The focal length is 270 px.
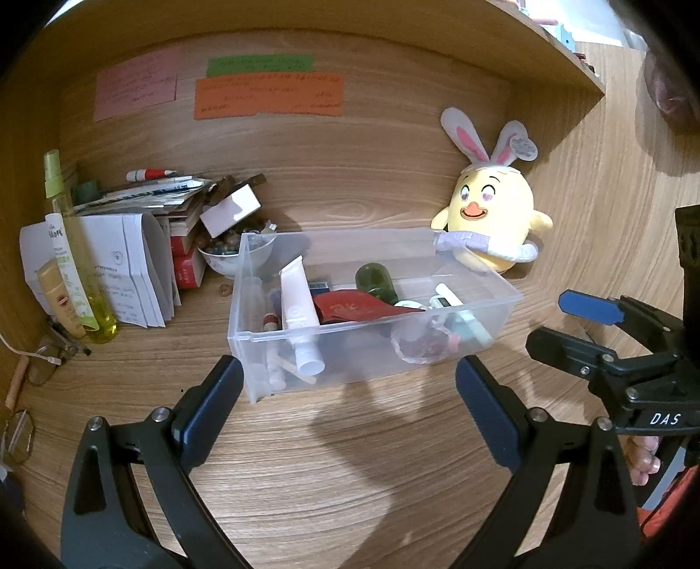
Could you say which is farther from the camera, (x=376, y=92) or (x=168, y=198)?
(x=376, y=92)

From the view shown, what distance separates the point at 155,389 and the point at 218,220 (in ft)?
0.664

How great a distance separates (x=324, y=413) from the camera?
19.5 cm

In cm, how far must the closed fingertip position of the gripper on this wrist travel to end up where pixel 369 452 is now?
9.7

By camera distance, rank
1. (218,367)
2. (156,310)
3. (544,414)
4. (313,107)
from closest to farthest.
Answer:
(544,414) → (218,367) → (156,310) → (313,107)

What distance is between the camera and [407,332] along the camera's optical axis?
0.198m

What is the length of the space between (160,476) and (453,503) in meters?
0.183

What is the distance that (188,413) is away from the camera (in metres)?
0.066

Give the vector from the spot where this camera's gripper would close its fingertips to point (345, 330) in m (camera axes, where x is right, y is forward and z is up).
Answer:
(-0.002, 0.044, 0.004)

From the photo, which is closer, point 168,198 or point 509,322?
point 168,198

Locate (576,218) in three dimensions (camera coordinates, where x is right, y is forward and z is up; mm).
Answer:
(346, 292, 99)

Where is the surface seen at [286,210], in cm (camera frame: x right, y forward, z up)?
(-9.5, 38.6, 10.9)

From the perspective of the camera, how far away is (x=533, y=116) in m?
0.316

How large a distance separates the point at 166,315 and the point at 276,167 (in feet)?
0.803

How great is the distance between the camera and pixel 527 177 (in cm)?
37.1

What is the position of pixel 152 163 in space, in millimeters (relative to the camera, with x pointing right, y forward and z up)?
(-279, 277, 170)

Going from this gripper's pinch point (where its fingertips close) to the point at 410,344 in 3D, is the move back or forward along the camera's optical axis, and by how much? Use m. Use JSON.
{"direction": "forward", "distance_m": 0.079}

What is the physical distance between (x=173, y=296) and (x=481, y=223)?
1.384 ft

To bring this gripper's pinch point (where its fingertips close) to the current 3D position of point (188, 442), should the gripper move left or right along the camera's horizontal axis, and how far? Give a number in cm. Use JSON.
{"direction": "left", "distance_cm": 4.7}

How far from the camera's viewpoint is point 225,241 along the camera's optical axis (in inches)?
11.72

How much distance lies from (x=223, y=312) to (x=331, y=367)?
0.518 ft

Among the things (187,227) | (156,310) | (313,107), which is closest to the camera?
(156,310)

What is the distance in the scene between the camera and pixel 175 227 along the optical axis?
24.9 centimetres

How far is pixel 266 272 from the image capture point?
308mm

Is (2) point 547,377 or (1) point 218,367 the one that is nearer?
(1) point 218,367

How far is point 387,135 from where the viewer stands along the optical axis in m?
0.366

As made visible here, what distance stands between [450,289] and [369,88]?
1.019 ft
